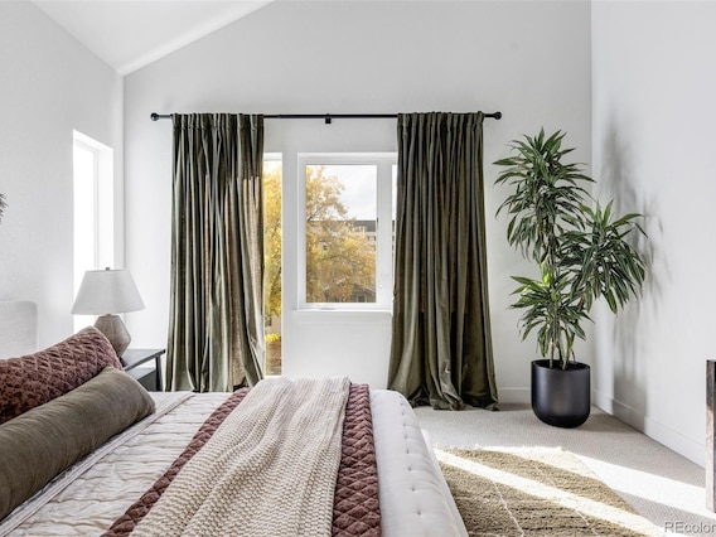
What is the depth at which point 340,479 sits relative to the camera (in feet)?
4.35

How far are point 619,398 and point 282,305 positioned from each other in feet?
8.32

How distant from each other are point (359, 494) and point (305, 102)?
10.5 feet

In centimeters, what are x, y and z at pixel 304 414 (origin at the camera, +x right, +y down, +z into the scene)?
(-20, 54, 179)

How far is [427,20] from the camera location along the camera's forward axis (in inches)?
150

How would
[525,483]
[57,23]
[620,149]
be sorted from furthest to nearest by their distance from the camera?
[620,149], [57,23], [525,483]

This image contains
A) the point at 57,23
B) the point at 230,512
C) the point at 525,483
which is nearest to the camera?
the point at 230,512

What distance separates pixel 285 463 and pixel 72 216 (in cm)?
248

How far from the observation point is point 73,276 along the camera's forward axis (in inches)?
121

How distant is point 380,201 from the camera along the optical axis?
392cm

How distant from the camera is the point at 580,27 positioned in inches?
151

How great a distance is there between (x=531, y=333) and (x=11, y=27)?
3.87 meters

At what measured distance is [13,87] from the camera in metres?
2.48

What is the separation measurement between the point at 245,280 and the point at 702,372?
2.93 m

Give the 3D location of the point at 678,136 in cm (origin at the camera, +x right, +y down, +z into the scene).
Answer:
(185, -76, 287)

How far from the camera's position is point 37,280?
8.77 ft

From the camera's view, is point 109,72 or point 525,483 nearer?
point 525,483

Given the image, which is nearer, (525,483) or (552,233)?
(525,483)

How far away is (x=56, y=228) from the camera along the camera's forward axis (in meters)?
2.86

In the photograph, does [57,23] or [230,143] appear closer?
[57,23]

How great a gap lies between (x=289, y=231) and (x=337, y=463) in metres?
2.63

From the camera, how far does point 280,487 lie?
4.10 feet

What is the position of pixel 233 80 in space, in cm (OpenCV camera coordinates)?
(-98, -148, 379)
